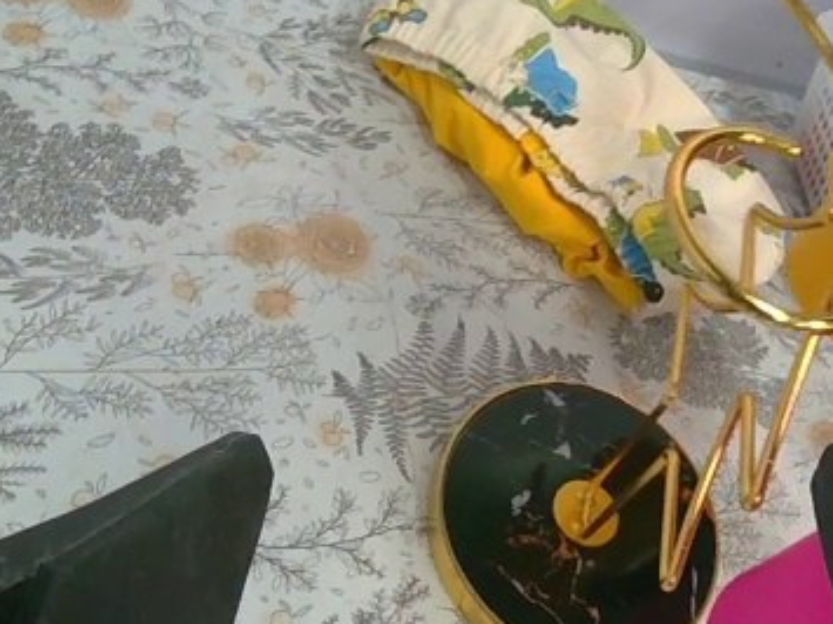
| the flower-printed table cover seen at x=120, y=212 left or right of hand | Left. |
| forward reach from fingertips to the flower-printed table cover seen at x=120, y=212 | 276mm. |
